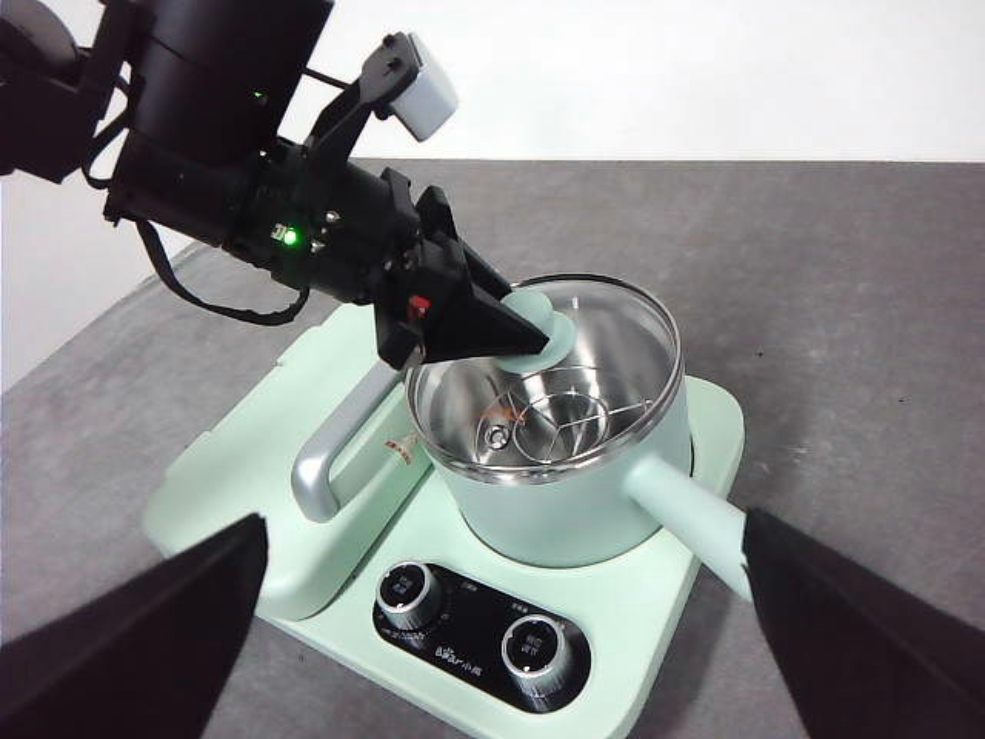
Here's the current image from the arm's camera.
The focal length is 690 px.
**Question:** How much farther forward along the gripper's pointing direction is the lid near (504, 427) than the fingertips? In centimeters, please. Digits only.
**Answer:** 25.7

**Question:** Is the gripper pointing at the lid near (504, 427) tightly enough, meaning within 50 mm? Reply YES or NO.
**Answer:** NO

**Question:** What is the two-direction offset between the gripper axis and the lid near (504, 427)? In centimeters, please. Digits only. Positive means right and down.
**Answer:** (-0.1, 10.5)

